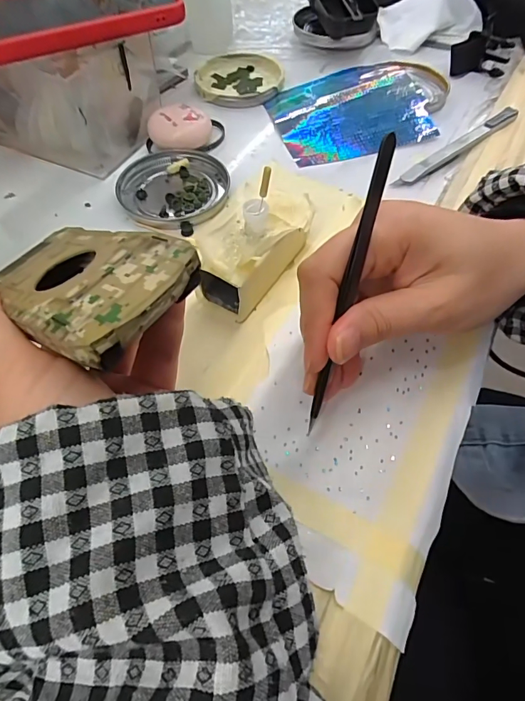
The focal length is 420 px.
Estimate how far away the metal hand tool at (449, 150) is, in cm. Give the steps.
Opposite edges: (395, 185), (517, 109)
True size parallel to the image plane: about 11.2 cm
Size in the image = sqrt((517 - 395)^2 + (185 - 109)^2) = 144 px
Distance from the camera = focal length * true size / size in the image = 420 * 11.2 / 144 = 32.7 cm
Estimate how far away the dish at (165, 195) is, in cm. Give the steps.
Opposite edges: (115, 190), (229, 190)
True size parallel to the image plane: about 8.3 cm
Size in the image = 229 - 115 = 114 px
Distance from the camera = focal length * true size / size in the image = 420 * 8.3 / 114 = 30.6 cm
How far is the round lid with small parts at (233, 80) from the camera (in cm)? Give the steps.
Opposite edges: (194, 80), (284, 80)
True size parallel to the image plane: about 8.3 cm
Size in the image = 284 - 194 = 90 px
Distance from the camera = focal length * true size / size in the image = 420 * 8.3 / 90 = 38.7 cm
